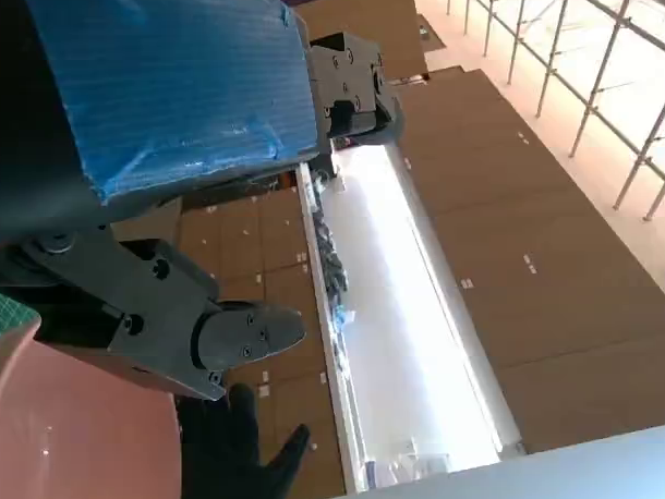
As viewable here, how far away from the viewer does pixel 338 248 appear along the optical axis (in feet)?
8.777

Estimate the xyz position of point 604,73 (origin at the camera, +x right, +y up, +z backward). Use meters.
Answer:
(1.994, 1.291, -3.122)

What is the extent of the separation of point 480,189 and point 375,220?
66.1 centimetres

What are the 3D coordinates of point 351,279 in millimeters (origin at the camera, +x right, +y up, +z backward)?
(111, -175, -2493)

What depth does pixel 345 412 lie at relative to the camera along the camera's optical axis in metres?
1.876

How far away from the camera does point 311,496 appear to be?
163.8 cm

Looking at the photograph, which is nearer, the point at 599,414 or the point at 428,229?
the point at 599,414

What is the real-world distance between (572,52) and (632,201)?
4.512 feet

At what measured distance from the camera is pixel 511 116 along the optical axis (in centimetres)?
290.3

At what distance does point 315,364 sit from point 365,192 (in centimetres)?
134.8

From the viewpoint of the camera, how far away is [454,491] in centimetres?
93.2

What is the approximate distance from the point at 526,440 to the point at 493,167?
63.55 inches

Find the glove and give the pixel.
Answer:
(240, 460)

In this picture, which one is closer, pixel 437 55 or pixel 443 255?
pixel 443 255

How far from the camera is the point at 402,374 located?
2.059 m

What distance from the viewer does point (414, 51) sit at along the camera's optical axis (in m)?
3.372

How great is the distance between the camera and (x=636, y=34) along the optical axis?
2890mm

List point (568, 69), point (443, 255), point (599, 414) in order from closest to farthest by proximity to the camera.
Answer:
point (599, 414), point (443, 255), point (568, 69)
